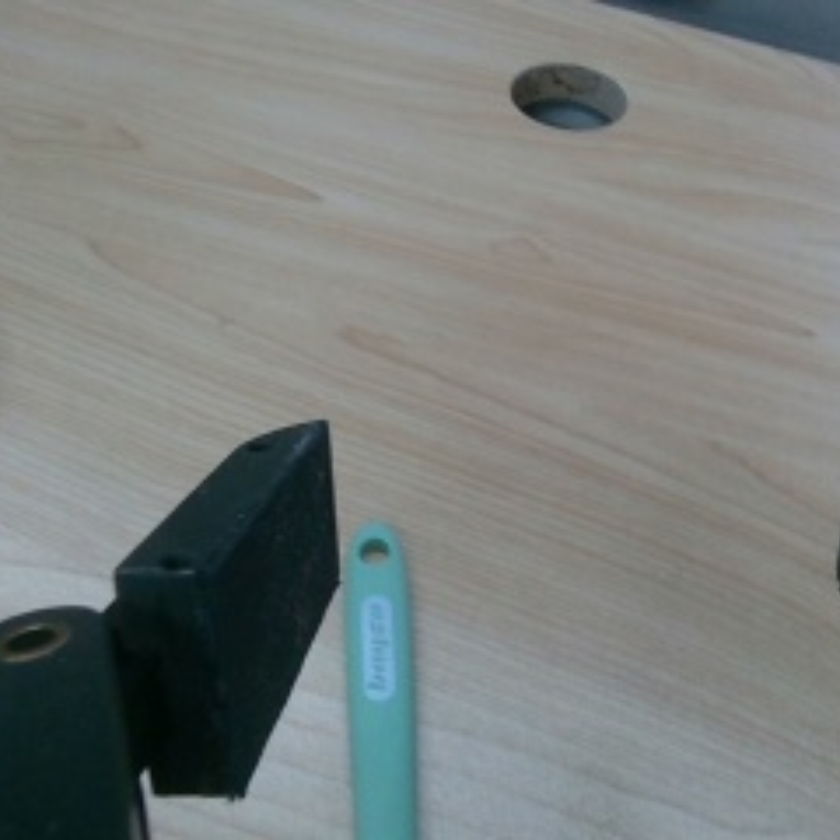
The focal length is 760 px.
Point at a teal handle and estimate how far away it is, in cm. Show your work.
Location: (383, 652)
Edges: (348, 682), (410, 679)
Span in pixels = sqrt((410 - 348)^2 + (682 - 679)^2) = 62 px
True span: about 1.4 cm
Depth = focal length * true span / span in pixels = 760 * 1.4 / 62 = 17.2 cm
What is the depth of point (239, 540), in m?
0.072
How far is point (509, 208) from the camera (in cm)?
27.6
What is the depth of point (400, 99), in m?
0.309
